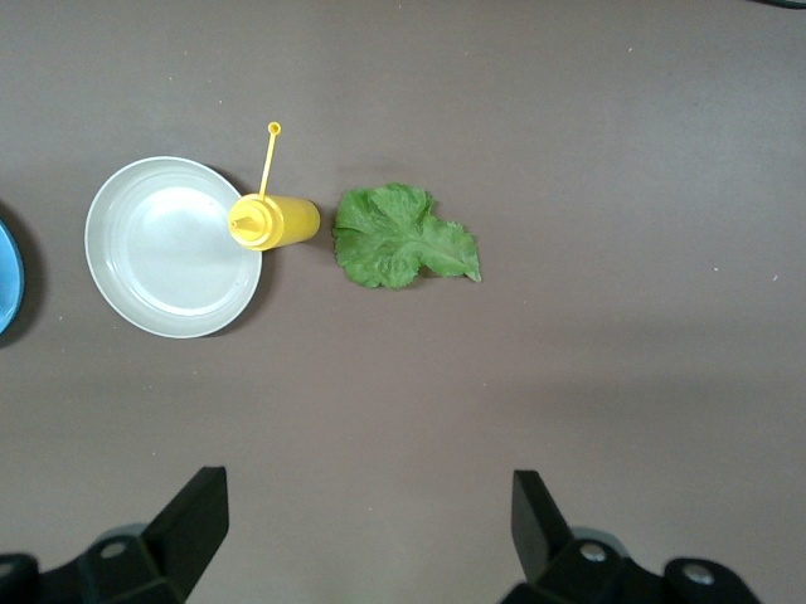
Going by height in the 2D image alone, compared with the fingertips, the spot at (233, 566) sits lower.
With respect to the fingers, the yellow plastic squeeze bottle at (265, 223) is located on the left.
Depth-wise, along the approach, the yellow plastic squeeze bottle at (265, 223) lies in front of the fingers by 9.4 in.
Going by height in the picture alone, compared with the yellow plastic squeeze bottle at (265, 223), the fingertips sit lower.
